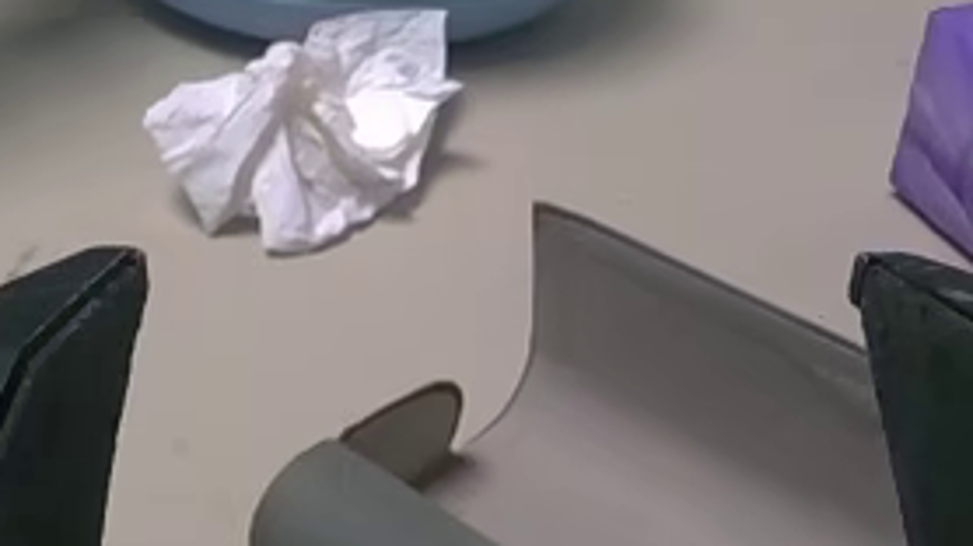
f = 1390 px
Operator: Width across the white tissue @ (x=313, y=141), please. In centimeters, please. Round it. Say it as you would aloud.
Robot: five centimetres
